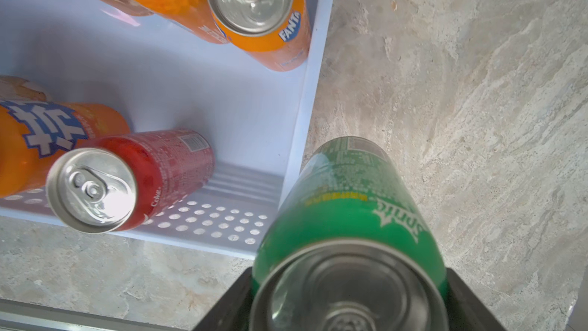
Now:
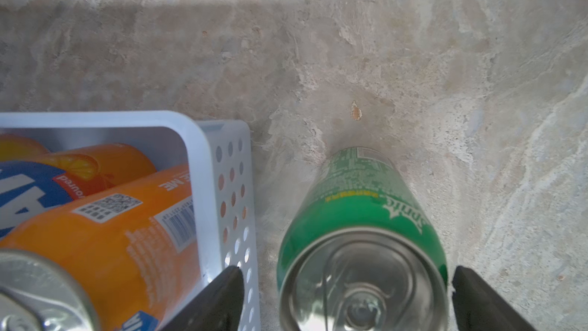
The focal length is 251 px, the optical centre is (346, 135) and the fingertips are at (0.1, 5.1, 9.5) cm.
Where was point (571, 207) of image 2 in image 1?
[508, 104]
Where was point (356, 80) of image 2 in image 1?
out of view
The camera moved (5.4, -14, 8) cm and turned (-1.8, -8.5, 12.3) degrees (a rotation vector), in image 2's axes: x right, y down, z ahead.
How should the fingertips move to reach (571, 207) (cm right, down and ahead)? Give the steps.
In image 1: (508, 104)
Lens distortion: small
Corrected for the turn = (508, 104) rotated by (1.8, 8.5, -12.3) degrees = (555, 50)
Shift in y = 50 − 207 = -157 px
Pixels from centre = 50 − 135 = -85 px
Depth = (focal length × move down − pixels from centre × move ahead) ÷ shift = (251 × (-14) − (-85) × 8) ÷ (-157) = (-3514 − (-680)) ÷ (-157) = -2834 ÷ (-157) = 18.1 cm
Right of the camera ≈ 16.2 cm
Down from the camera ≈ 4.8 cm
From the fingertips = (right, down, depth) − fingertips = (16.2, 4.8, 18.1) − (0.1, 5.1, 9.5) = (16.1, -0.3, 8.6) cm
Would the fingertips close on that exact spot? no
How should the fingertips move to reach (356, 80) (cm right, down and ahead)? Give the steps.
In image 1: out of view, so can't triangulate
Depth by eye ≈ 18.4 cm
Right of the camera ≈ 0.7 cm
Down from the camera ≈ -3.7 cm
From the fingertips = (right, down, depth) − fingertips = (0.7, -3.7, 18.4) − (0.1, 5.1, 9.5) = (0.6, -8.8, 8.9) cm
Would the fingertips close on that exact spot? no
